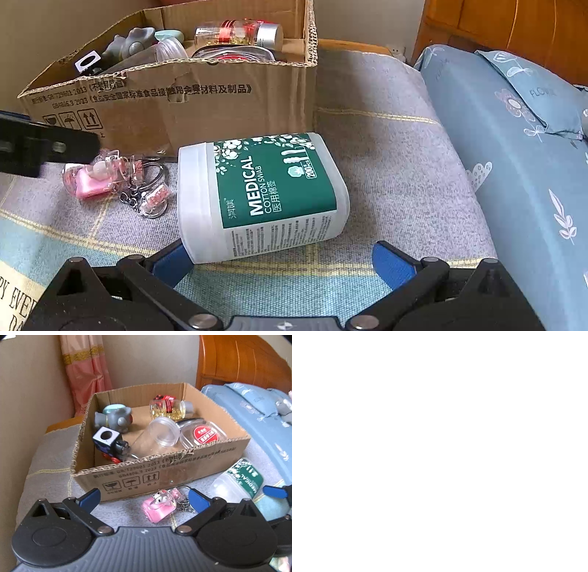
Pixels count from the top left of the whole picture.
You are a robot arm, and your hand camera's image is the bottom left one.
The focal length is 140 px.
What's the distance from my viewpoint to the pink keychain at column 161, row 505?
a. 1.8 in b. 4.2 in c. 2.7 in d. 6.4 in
d
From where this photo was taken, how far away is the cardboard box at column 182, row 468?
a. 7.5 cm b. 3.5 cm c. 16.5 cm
c
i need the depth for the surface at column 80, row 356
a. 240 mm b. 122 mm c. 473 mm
c
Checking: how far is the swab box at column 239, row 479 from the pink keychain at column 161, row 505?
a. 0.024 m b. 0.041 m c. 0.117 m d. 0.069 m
c
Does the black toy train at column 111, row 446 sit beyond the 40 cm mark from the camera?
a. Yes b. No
b
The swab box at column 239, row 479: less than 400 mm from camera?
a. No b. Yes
b
